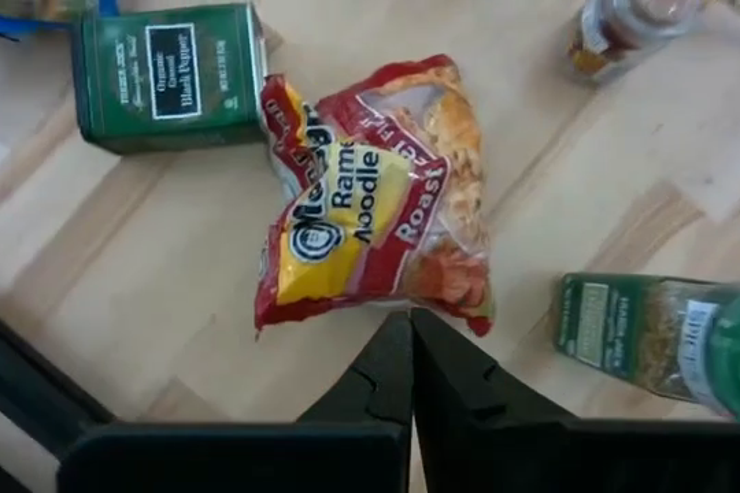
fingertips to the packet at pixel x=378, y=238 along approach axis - 8 centimetres.
